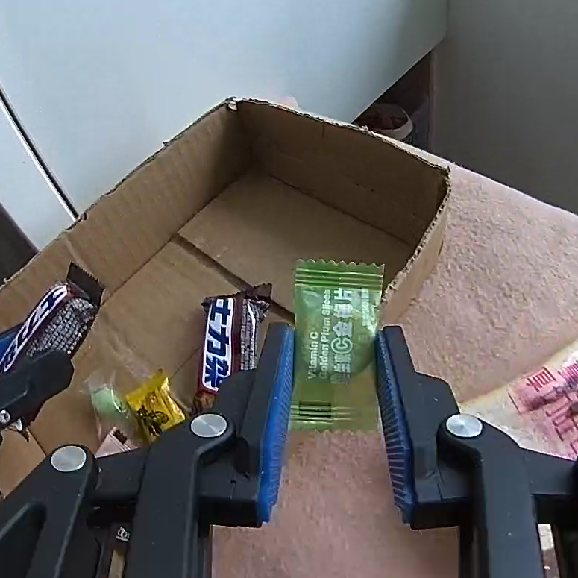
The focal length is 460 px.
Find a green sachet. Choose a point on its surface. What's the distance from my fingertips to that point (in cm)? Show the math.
Where the fingertips would meet: at (332, 348), depth: about 12.9 cm
Green sachet: at (333, 344), depth: about 11.9 cm
Forward = object depth - fingertip depth = 11.9 - 12.9 = -1.0 cm
Right of the fingertips: about 0.0 cm
Down from the fingertips: about -0.4 cm
Straight-line distance = sqrt(forward^2 + right^2 + down^2) = sqrt((-1.0)^2 + 0.0^2 + (-0.4)^2) = 1.1 cm
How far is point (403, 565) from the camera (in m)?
0.16
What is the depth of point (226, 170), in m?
0.32
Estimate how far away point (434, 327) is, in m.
0.24
